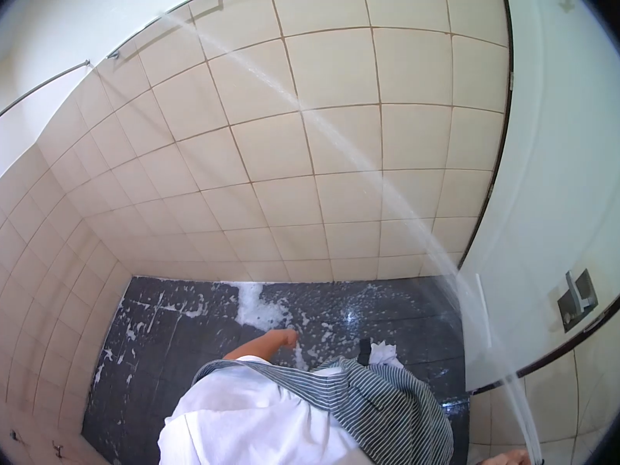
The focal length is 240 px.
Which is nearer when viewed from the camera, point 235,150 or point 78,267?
point 235,150

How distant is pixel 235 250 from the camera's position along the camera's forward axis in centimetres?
151.4

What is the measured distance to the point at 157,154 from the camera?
1029mm

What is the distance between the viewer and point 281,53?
0.668 meters

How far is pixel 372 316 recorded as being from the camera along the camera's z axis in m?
1.436

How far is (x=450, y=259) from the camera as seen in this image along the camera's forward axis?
137.9 cm

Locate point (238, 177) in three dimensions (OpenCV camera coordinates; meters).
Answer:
(-0.340, -0.262, 1.089)

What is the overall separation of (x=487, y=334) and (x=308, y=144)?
125.7cm

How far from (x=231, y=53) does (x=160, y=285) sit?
212.9 cm

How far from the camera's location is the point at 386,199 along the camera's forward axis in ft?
3.696

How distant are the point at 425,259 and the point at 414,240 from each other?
24.6 cm

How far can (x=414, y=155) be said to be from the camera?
3.018 feet

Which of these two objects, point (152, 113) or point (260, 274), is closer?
point (152, 113)

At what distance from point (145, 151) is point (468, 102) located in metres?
1.567

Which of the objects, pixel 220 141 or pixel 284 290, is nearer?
pixel 220 141

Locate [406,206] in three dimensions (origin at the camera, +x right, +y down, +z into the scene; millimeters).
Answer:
(491, -133, 1141)

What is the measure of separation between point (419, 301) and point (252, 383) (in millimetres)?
1549

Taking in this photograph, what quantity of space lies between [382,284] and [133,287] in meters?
2.501

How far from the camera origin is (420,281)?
1589 mm

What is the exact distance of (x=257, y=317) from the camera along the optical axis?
61.96 inches

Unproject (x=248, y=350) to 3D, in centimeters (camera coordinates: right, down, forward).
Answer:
(-11.9, 23.3, 42.2)

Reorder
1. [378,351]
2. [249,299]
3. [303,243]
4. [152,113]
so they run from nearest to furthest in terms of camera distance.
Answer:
[378,351] < [152,113] < [303,243] < [249,299]

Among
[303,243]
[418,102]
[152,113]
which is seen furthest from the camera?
[303,243]
